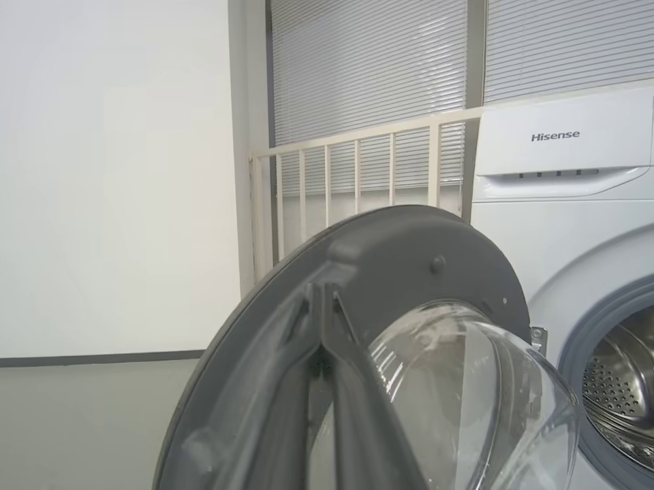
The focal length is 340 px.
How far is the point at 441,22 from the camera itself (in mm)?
1066

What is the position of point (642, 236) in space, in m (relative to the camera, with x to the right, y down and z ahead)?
(0.377, -0.010, 0.389)

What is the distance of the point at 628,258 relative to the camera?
40.1 centimetres

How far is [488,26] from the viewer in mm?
976

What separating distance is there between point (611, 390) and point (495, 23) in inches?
39.65

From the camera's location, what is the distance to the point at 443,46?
1.07m

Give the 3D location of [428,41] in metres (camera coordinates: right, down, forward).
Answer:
(0.345, -0.689, 1.098)

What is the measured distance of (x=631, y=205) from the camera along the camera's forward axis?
1.264 feet

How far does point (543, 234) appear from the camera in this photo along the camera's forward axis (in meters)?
0.45

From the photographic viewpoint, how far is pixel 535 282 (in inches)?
18.02

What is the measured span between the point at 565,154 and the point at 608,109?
6.9cm

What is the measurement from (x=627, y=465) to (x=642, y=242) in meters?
0.31

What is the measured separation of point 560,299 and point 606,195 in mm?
148

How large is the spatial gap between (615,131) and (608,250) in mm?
148

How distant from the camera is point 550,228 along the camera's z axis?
1.441 feet

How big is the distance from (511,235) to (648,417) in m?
0.54

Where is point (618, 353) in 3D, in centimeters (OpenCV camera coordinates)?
(58.9, 22.0, 66.6)

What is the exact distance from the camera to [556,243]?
436mm
